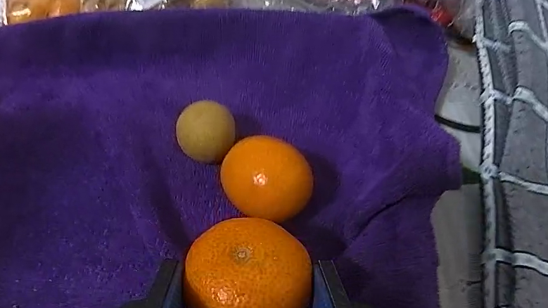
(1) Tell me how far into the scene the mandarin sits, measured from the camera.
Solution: Close to 107 mm.
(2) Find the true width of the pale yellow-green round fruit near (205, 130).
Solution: I'd put it at 26 mm.
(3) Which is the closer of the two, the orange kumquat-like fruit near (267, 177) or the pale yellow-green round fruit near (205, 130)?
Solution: Going with the orange kumquat-like fruit.
